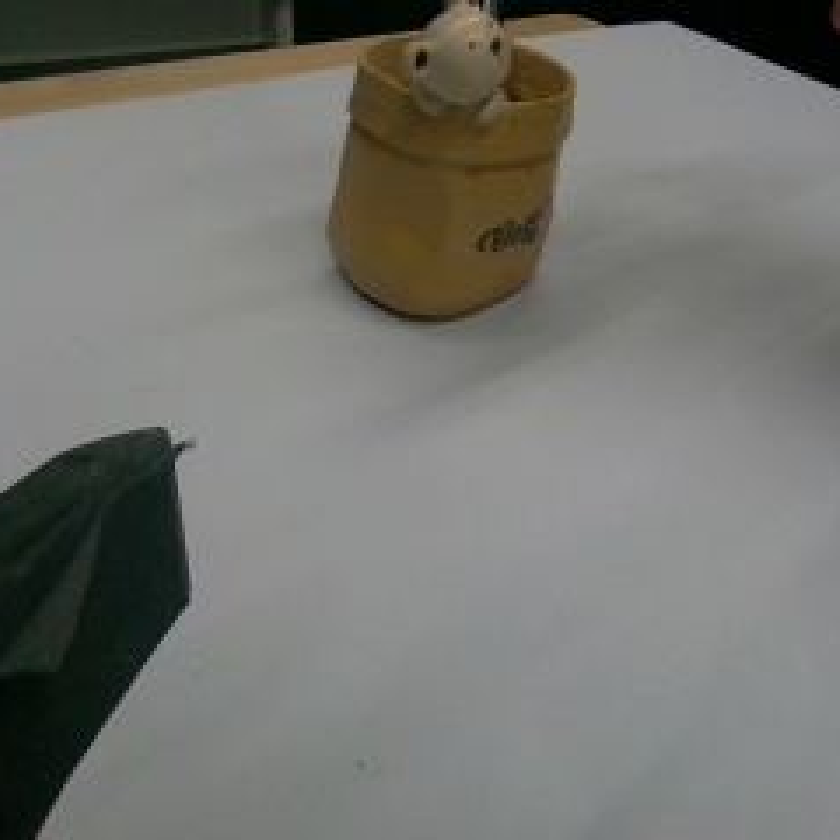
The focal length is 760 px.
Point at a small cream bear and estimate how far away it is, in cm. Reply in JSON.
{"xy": [456, 61], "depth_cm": 21.1}
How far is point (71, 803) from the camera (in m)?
0.14
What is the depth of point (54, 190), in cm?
31.0
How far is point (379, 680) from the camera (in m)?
0.17
